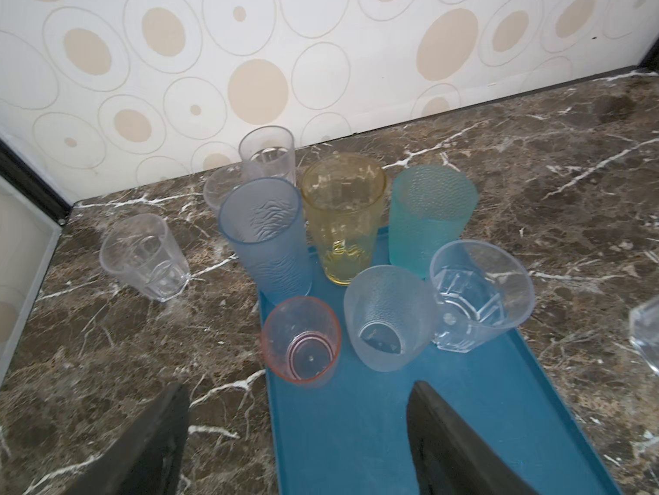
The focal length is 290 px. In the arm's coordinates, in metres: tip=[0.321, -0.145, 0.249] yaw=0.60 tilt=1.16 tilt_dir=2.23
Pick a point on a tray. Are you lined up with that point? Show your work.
Tray: pixel (341, 441)
Spot straight below the gripper: (324, 463)
Offset right in the image ≈ 0.018 m
Offset up in the image ≈ 0.016 m
Image right, in the arm's axes = (cos(yaw), sin(yaw)) = (cos(0.60), sin(0.60)) = (0.825, 0.565)
Image up, in the arm's axes = (-sin(yaw), cos(yaw)) = (-0.565, 0.825)
Move = offset right * image right + offset up * image up = 0.018 * (0.825, 0.565) + 0.016 * (-0.565, 0.825) = (0.006, 0.023) m
Target = tip + move = (0.321, -0.145) + (0.006, 0.023) = (0.327, -0.122) m
Length of the move = sqrt(0.006^2 + 0.023^2) = 0.024 m
Lined up (within 0.02 m)? 0.024 >= 0.02, so no
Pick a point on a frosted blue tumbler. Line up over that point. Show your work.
Frosted blue tumbler: pixel (260, 214)
Spot straight below the gripper: (324, 463)
Offset right in the image ≈ -0.050 m
Offset up in the image ≈ 0.198 m
Image right, in the arm's axes = (cos(yaw), sin(yaw)) = (cos(0.60), sin(0.60)) = (0.825, 0.565)
Image up, in the arm's axes = (-sin(yaw), cos(yaw)) = (-0.565, 0.825)
Move = offset right * image right + offset up * image up = -0.050 * (0.825, 0.565) + 0.198 * (-0.565, 0.825) = (-0.153, 0.135) m
Target = tip + move = (0.321, -0.145) + (-0.153, 0.135) = (0.168, -0.010) m
Length of the move = sqrt((-0.153)^2 + 0.135^2) = 0.204 m
Lined up before moving (within 0.02 m)? 0.204 >= 0.02, so no
